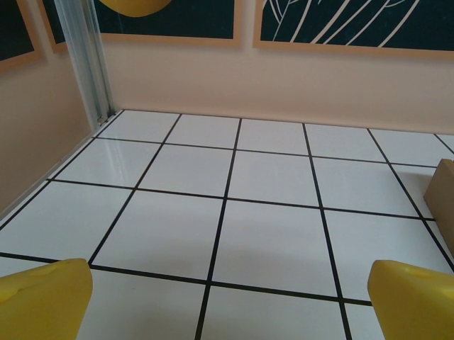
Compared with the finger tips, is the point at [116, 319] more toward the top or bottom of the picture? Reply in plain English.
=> The point at [116, 319] is closer to the bottom edge than the finger tips.
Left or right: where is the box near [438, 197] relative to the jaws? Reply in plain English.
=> For alignment with the box near [438, 197], the direction of travel is right.
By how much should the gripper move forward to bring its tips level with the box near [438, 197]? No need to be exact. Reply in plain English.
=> The along-axis distance from the fingertips to the box near [438, 197] works out to 17 cm.
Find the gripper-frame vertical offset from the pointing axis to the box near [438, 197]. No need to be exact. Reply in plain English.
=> The up/down offset of the box near [438, 197] from the tool axis, in the gripper's own frame, is 7 cm down.
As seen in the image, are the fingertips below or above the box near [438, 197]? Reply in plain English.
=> In the image, the fingertips are below the box near [438, 197].
